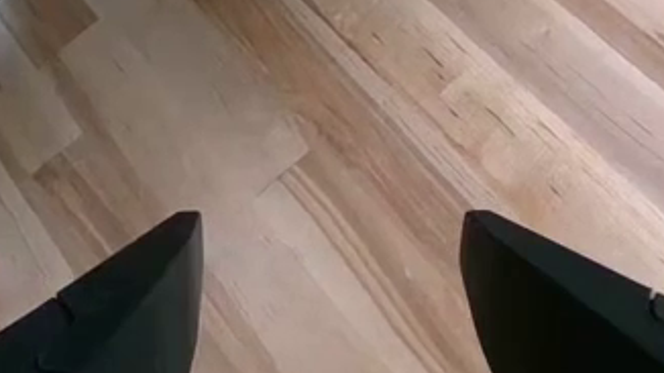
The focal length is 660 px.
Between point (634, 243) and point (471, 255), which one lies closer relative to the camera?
point (471, 255)

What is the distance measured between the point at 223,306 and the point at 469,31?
0.586 feet

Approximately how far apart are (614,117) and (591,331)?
26.3 centimetres

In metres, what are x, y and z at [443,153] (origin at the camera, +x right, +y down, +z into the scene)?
(0.051, -0.016, 0.316)

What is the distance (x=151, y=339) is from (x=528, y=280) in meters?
0.047

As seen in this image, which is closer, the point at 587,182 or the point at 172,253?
the point at 172,253

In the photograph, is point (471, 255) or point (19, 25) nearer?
point (471, 255)

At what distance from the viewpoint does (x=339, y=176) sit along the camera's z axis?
1.043 ft

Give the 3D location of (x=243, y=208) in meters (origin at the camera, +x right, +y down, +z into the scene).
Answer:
(-0.043, 0.010, 0.318)

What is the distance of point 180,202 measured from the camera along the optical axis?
32.2 cm

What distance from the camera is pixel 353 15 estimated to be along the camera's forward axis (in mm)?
337

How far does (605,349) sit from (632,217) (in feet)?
0.825

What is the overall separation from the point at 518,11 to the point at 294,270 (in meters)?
0.167

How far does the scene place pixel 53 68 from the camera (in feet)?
1.135

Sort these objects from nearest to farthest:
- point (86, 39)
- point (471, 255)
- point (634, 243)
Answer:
point (471, 255) → point (634, 243) → point (86, 39)

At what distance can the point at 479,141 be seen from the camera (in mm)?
315

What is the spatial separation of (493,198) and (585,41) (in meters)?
0.090

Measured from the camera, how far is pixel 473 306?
4.12 inches

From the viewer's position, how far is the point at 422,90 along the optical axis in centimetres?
32.4

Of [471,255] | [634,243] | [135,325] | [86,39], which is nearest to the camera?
[135,325]

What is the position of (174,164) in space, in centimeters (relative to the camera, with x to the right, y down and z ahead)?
(-8.0, -1.1, 32.7)

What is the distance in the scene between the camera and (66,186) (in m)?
0.329

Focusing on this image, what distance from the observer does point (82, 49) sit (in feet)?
1.139
